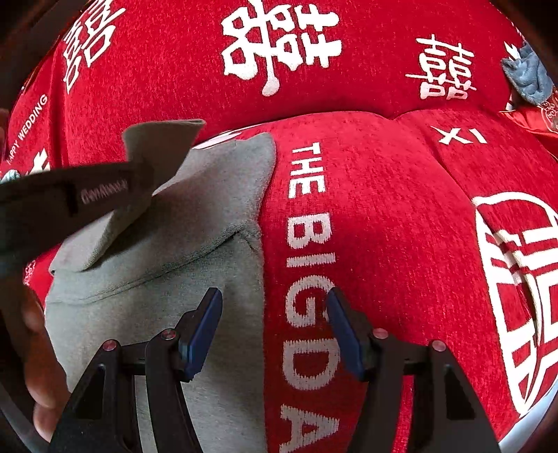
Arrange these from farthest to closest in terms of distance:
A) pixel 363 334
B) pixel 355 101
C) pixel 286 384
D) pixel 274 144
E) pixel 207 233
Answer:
pixel 355 101 > pixel 274 144 > pixel 207 233 > pixel 286 384 > pixel 363 334

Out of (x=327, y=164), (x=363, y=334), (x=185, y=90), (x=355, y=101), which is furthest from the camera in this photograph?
(x=355, y=101)

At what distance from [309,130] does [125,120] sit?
34.1 cm

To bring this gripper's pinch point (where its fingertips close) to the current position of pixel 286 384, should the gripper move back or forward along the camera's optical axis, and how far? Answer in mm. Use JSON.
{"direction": "back", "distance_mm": 29}

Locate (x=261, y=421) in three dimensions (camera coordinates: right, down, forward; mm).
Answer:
(-7, 104, 88)

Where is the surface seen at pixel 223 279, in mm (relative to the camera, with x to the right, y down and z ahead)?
(-34, 28, 141)

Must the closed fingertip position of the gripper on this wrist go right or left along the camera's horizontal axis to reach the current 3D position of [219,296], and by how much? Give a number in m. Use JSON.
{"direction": "left", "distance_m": 0.031}

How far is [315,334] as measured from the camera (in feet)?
0.37

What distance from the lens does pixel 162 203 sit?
0.649 ft

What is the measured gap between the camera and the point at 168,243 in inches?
6.60

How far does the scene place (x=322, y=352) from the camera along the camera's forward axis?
107mm

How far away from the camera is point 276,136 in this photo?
0.28m

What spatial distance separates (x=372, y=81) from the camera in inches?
10.31

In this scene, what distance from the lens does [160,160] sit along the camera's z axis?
145mm

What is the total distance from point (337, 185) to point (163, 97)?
0.32 m

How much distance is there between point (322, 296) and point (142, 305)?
0.472 feet

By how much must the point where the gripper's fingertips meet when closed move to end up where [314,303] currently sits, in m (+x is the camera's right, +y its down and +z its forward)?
(0.023, 0.004, -0.004)

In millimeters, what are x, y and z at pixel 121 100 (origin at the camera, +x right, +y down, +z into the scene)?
(-284, -255, 261)

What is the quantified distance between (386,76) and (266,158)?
282mm

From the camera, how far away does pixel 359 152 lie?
0.703ft

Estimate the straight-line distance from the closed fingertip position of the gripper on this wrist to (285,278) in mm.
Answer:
16

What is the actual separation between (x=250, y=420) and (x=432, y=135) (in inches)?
16.21

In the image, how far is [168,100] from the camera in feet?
0.91

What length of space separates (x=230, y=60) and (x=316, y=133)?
179 millimetres

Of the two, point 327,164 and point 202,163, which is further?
point 202,163

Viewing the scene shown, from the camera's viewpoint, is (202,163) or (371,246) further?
(202,163)

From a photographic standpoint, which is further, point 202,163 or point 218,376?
point 202,163
